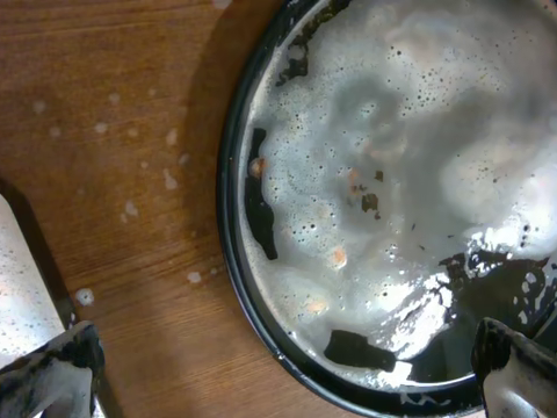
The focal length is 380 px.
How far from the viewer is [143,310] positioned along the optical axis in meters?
0.24

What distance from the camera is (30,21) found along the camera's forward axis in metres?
0.21

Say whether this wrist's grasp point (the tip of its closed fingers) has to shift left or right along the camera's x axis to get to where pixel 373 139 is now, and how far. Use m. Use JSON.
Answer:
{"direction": "right", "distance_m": 0.066}

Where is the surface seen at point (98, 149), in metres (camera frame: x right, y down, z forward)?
(-0.108, -0.036, 0.228)

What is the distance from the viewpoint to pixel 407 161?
0.910 ft

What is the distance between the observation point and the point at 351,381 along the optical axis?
28.2 cm

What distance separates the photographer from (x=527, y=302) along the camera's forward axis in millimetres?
322

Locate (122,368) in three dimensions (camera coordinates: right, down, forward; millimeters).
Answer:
(-101, 103, 245)

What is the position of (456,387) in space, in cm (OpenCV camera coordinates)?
(14.9, 14.8, 30.7)

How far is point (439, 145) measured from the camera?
0.28 meters

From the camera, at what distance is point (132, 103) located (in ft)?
0.75

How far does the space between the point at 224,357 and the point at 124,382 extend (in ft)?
0.21

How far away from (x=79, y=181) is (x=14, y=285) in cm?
6.9

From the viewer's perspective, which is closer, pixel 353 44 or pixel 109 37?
pixel 109 37

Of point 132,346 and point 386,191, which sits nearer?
point 132,346

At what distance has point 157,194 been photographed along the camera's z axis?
23.9 centimetres

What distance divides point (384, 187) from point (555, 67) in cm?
18.3

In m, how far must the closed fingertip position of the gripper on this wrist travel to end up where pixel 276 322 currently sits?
0.17

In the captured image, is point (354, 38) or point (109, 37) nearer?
point (109, 37)

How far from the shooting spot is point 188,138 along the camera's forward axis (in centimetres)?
24.0

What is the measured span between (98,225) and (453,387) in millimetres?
299

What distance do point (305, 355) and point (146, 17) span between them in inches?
9.61

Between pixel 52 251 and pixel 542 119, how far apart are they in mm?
376

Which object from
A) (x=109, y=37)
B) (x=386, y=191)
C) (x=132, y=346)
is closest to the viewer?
(x=109, y=37)

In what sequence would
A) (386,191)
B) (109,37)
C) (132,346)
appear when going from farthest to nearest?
(386,191) → (132,346) → (109,37)

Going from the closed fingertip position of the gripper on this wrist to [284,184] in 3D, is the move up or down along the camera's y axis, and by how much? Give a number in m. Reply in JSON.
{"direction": "up", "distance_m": 0.051}

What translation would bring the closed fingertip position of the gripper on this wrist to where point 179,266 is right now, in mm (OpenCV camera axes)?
(-66, 4, 152)
